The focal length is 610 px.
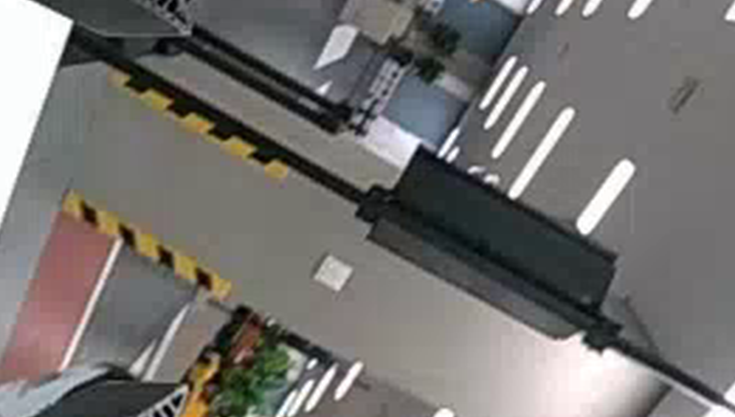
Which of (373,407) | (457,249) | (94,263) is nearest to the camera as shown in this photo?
(457,249)

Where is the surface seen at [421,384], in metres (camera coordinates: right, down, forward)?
(0.236, 0.763, 2.629)

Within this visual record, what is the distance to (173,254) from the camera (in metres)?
2.603

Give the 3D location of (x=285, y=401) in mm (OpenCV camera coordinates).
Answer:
(-1252, 3012, 9610)

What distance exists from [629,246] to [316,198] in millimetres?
2069

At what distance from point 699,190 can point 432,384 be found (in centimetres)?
177.3

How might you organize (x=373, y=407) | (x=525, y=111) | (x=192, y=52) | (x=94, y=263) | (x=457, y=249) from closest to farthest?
(x=457, y=249) → (x=192, y=52) → (x=94, y=263) → (x=373, y=407) → (x=525, y=111)

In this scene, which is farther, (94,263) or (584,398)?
(94,263)

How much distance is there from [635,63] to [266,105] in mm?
3720

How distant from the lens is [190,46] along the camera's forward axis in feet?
7.994

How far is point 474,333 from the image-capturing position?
8.292ft

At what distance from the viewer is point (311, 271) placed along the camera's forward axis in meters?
2.544

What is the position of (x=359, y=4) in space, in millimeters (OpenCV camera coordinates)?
(-78, -2184, 6526)

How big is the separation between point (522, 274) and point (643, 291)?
1.724 m

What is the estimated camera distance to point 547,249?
1.762m

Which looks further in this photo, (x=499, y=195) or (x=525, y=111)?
(x=525, y=111)

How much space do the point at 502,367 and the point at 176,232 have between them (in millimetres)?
1478

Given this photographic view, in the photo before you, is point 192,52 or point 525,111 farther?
point 525,111

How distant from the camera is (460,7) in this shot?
11161mm

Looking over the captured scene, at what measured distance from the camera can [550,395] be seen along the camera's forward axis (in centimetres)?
256.5

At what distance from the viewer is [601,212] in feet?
13.595

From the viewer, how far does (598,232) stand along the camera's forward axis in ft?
13.200

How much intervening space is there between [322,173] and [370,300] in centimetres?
96.4
